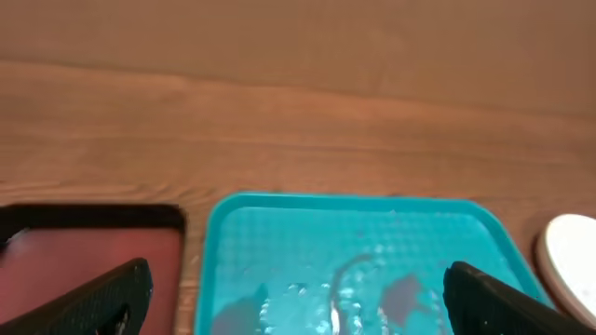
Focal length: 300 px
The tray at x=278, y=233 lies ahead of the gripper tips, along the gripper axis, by 9.2 inches.
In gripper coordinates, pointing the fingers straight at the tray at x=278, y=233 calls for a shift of 1.0 inches to the left and 6.6 inches down.
